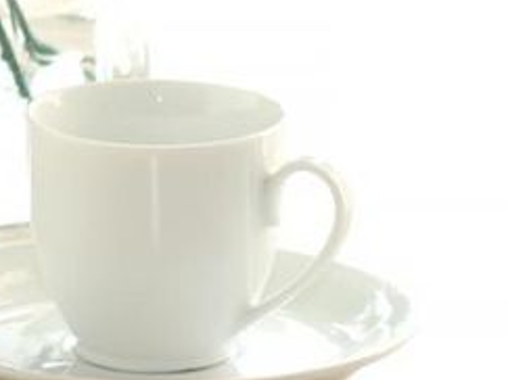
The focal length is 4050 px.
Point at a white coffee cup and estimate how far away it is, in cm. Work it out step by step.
Location: (164, 216)
Opposite edges: (134, 82), (197, 366)
Size in the image = √((197 - 134)² + (366 - 82)²) = 291 px
Real size ≈ 7.9 cm
Depth = focal length × real size / size in the image = 4050 × 7.9 / 291 = 109.9 cm
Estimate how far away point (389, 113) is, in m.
1.375
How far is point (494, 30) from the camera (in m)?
1.490
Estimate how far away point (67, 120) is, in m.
1.131
